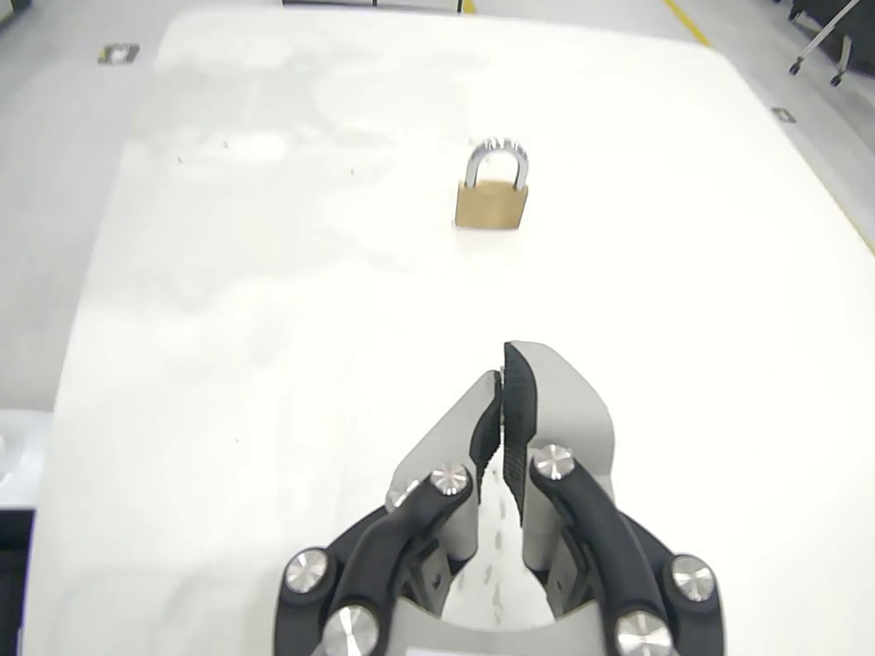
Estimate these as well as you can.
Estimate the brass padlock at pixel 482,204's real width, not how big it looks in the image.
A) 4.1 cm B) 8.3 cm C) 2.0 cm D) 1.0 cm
A

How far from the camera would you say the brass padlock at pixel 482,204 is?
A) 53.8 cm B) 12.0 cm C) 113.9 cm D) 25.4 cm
D

